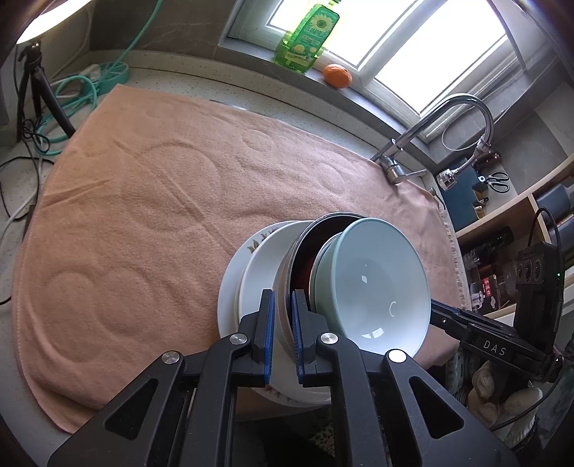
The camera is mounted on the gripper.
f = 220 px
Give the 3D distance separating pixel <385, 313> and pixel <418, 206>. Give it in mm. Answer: 441
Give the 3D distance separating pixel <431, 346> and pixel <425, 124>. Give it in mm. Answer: 453
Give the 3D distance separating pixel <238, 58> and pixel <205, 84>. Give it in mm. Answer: 96
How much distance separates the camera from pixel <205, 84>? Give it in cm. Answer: 37.8
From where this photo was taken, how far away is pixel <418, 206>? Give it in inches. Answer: 18.7
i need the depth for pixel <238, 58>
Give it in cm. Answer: 36.4
